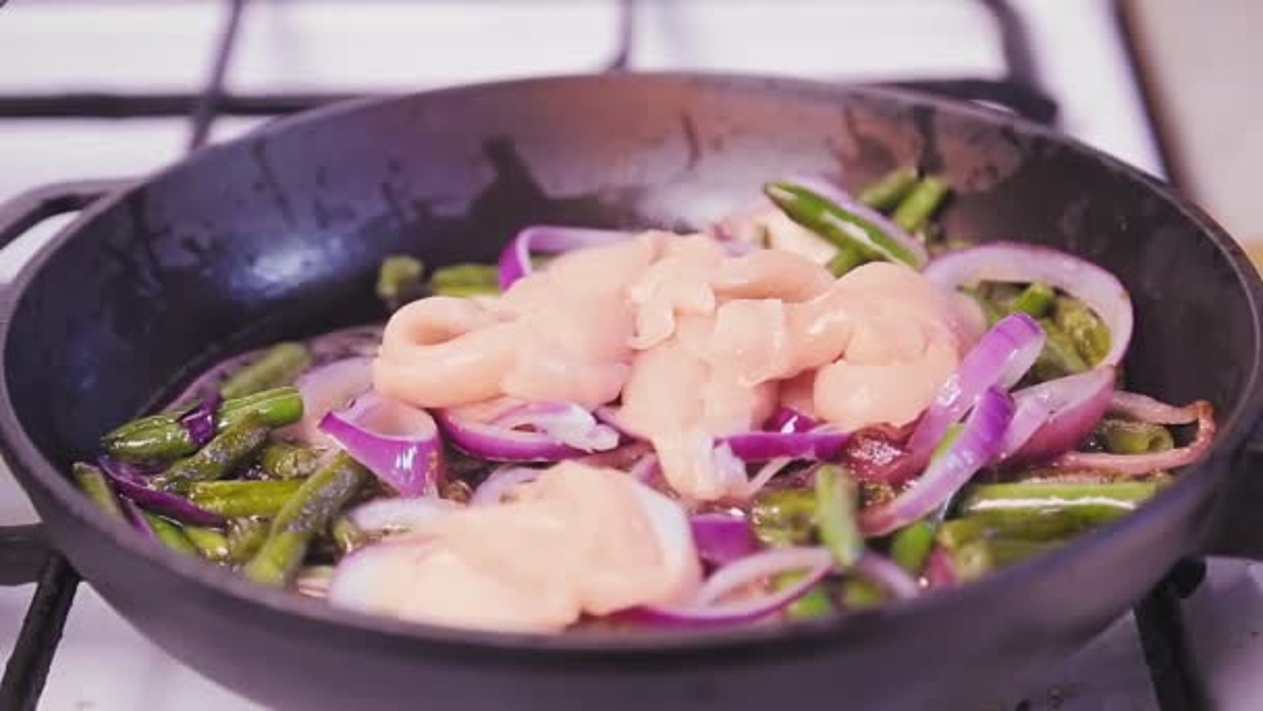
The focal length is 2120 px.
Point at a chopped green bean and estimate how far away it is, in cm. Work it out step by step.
Pixel: (1052, 506)
Opposite edges: (958, 512), (1160, 487)
Apparent size = sqrt((1160 - 958)**2 + (512 - 487)**2) = 204 px
Physical size ~ 3.9 cm
Distance from the camera = focal length * physical size / apparent size = 2120 * 3.9 / 204 = 40.5 cm
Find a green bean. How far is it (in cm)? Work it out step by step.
Pixel: (179, 439)
Opposite edges: (106, 450), (302, 400)
Apparent size = sqrt((302 - 106)**2 + (450 - 400)**2) = 202 px
Physical size ~ 4.3 cm
Distance from the camera = focal length * physical size / apparent size = 2120 * 4.3 / 202 = 45.1 cm
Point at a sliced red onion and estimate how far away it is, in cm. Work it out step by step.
Pixel: (1050, 275)
Opposite edges: (935, 258), (1131, 310)
Apparent size = sqrt((1131 - 935)**2 + (310 - 258)**2) = 203 px
Physical size ~ 4.6 cm
Distance from the camera = focal length * physical size / apparent size = 2120 * 4.6 / 203 = 48.0 cm
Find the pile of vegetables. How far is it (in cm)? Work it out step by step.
Pixel: (804, 502)
Opposite edges: (82, 468), (1203, 402)
Apparent size = sqrt((1203 - 82)**2 + (468 - 402)**2) = 1123 px
Physical size ~ 23.0 cm
Distance from the camera = focal length * physical size / apparent size = 2120 * 23.0 / 1123 = 43.4 cm
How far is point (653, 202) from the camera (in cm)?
54.0
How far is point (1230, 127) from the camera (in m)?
0.596
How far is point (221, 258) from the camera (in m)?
0.512
